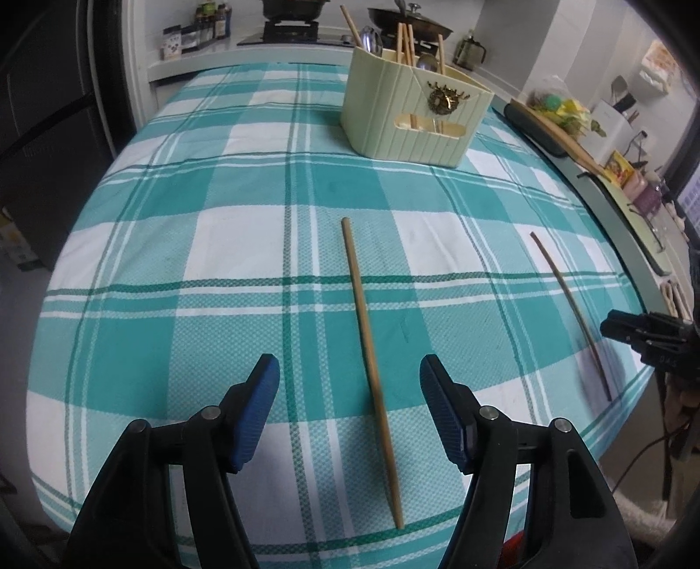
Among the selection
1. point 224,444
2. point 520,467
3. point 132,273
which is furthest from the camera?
point 132,273

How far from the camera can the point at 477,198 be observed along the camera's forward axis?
0.296 m

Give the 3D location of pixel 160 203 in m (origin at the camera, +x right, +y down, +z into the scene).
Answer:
(-0.182, -0.084, 0.208)

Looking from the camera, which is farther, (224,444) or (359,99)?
(359,99)

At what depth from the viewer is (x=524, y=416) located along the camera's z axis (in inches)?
6.24

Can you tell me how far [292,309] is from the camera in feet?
0.584

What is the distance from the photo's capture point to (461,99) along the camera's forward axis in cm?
22.9

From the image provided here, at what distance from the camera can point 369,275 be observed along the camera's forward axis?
204mm

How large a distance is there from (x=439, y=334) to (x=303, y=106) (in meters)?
0.395

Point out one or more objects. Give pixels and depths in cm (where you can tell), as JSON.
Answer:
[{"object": "teal plaid tablecloth", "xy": [197, 244], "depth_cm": 19.1}, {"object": "dark fridge", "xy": [44, 109]}, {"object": "cream utensil holder", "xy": [416, 114], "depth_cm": 24.6}]

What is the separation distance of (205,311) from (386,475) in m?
0.155

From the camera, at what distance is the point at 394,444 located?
14.1 centimetres

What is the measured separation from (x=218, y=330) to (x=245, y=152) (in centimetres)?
21.3

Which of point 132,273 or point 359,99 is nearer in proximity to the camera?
point 132,273

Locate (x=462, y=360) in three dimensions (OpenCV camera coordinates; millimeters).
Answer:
(82, 50, 178)

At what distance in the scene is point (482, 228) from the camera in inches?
10.38

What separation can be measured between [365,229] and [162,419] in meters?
0.211

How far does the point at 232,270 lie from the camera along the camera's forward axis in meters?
0.185
